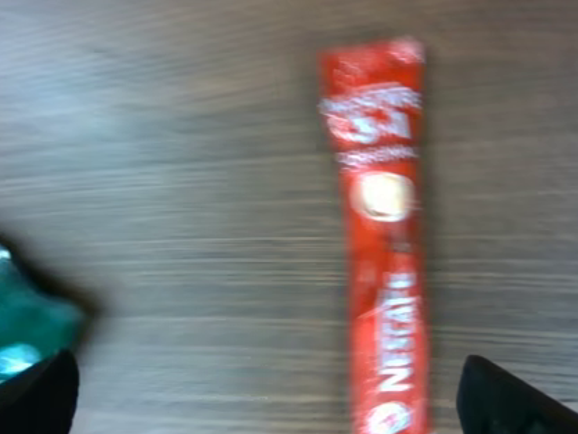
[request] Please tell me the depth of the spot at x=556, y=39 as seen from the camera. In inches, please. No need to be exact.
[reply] 6 inches
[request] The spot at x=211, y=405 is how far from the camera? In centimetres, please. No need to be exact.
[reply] 20 centimetres
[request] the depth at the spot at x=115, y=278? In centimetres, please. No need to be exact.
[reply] 20 centimetres
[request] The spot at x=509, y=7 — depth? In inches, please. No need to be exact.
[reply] 6 inches
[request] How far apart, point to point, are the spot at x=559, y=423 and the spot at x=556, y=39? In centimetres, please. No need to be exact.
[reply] 13 centimetres
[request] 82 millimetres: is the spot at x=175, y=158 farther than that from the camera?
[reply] yes
